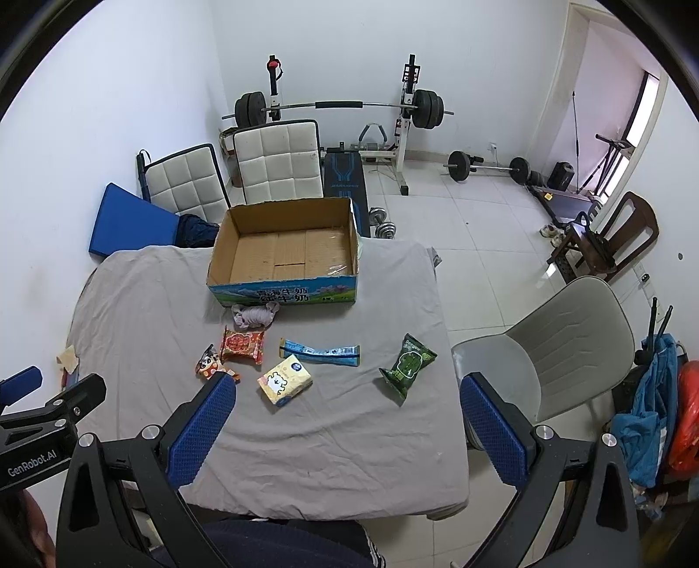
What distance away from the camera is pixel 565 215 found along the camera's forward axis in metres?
1.977

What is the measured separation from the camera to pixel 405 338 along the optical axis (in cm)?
54.5

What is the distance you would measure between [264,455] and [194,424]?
0.433 m

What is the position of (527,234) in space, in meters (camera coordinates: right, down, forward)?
(1.495, -0.497, 1.843)

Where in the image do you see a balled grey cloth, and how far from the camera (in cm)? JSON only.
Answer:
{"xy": [256, 316], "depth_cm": 54.8}

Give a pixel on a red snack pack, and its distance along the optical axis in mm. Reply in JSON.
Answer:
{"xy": [243, 345], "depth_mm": 517}

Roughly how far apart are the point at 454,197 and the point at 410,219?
0.557 meters

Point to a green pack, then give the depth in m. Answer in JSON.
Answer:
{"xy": [407, 365], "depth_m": 0.492}

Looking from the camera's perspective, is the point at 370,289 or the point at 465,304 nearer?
the point at 370,289

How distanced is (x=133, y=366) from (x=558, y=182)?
3.746 m

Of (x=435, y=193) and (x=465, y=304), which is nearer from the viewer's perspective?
(x=465, y=304)

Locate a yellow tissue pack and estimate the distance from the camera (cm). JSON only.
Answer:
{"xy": [285, 379], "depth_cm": 46.7}

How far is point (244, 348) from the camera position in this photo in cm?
51.2

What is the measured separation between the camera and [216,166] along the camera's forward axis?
1004mm

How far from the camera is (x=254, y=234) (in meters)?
0.711

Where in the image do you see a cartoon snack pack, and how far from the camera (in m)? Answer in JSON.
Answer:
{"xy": [209, 365], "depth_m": 0.473}

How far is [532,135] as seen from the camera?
6.306 feet

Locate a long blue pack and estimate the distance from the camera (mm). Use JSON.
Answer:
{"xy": [320, 355], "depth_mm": 522}

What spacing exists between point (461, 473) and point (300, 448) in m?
0.315

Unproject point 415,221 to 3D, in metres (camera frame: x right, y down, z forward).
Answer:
(0.484, -0.510, 1.813)

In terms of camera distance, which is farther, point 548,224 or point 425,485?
point 548,224

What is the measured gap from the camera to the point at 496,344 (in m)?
0.870

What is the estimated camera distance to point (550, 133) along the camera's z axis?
1846 millimetres
